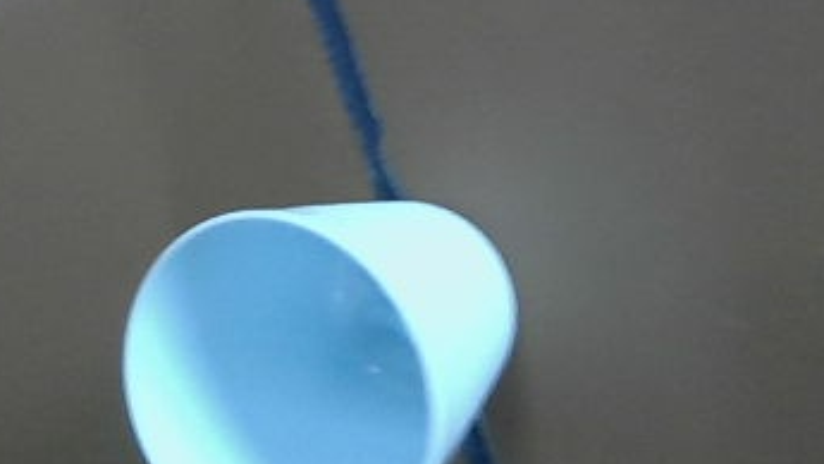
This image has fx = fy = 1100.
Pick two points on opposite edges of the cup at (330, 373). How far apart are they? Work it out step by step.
Physical size ≈ 7.7 cm
Opposite edges: (151, 266), (454, 448)
Size in the image = sqrt((454 - 151)^2 + (448 - 266)^2) = 353 px
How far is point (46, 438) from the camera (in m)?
0.376
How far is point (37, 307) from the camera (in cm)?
37.4
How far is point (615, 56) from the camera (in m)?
0.283
